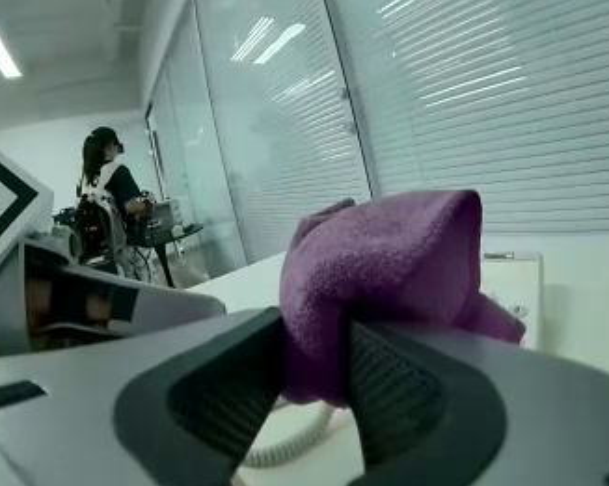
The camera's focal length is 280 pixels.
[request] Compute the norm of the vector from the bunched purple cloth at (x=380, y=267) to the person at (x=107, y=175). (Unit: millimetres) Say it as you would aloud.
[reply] One thousand eight hundred ninety-five millimetres
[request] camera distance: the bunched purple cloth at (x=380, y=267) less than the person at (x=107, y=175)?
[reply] Yes
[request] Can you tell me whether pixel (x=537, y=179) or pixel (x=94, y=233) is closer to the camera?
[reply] Pixel (x=537, y=179)
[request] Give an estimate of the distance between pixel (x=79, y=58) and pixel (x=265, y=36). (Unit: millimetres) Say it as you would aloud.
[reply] Four thousand three hundred eighty-seven millimetres
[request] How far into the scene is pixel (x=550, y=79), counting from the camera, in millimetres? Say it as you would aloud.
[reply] Three hundred sixty-three millimetres
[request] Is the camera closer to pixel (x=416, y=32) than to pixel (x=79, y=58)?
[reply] Yes
